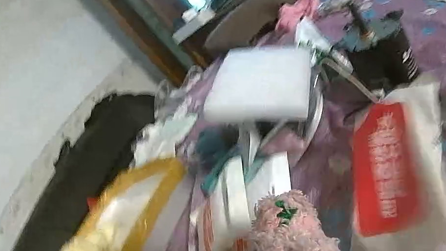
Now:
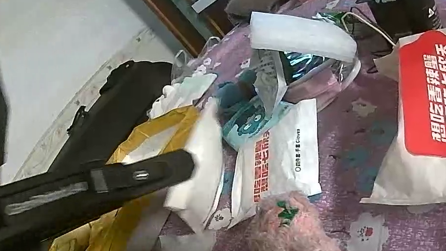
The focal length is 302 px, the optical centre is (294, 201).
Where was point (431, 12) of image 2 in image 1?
[406, 56]
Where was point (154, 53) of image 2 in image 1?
[138, 83]
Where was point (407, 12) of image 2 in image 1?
[381, 57]
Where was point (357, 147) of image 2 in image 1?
[334, 207]
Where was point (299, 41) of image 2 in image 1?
[274, 103]
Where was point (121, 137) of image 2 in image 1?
[107, 171]
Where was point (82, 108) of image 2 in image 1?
[67, 142]
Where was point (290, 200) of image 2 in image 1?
moved
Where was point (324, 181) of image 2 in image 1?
hidden
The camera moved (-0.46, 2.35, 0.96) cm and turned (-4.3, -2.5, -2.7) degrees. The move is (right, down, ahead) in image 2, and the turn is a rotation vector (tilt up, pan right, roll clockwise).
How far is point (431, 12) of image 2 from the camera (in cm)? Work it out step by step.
Same point in image 1: (406, 56)
Lens distortion: too large to triangulate
Depth by eye ≈ 18.9 cm
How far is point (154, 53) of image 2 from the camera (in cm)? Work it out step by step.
Same point in image 1: (138, 83)
Lens distortion: too large to triangulate
Depth by eye ≈ 155.3 cm
